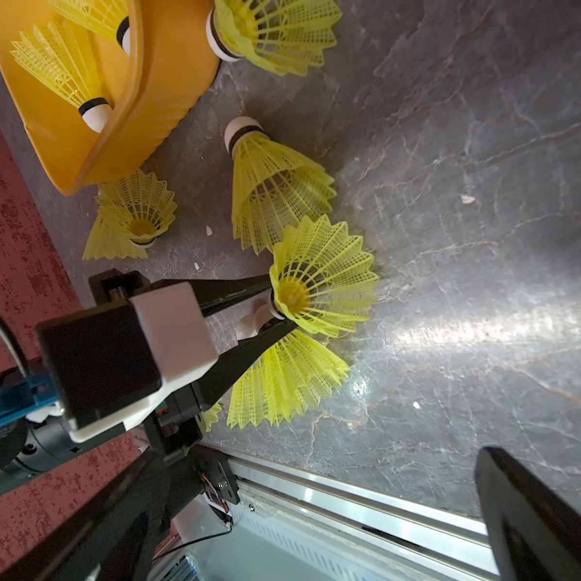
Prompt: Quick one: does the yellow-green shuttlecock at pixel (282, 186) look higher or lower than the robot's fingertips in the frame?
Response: In the frame, the yellow-green shuttlecock at pixel (282, 186) appears higher than the robot's fingertips.

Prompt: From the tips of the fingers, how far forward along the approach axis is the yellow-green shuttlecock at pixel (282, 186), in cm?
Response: The yellow-green shuttlecock at pixel (282, 186): 13.9 cm.

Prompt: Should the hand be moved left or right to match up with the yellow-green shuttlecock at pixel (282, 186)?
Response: It's left for the yellow-green shuttlecock at pixel (282, 186).

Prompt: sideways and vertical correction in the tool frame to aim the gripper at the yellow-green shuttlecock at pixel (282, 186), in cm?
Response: It's 2.4 cm to the left and 4.9 cm up.

